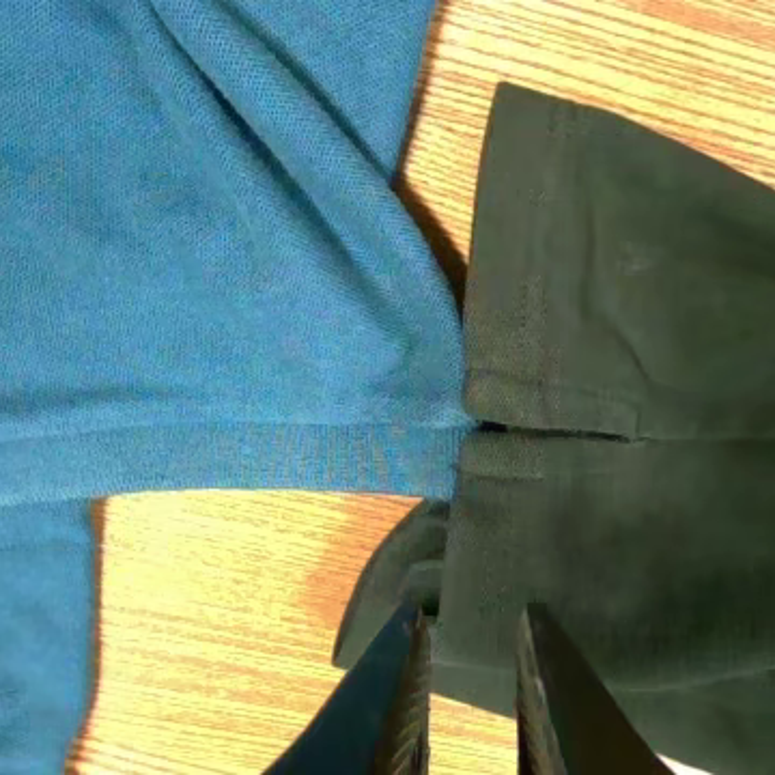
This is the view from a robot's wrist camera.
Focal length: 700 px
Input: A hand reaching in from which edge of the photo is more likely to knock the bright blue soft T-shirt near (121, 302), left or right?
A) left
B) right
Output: A) left
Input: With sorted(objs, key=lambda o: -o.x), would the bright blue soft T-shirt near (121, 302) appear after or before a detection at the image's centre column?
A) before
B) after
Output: B) after
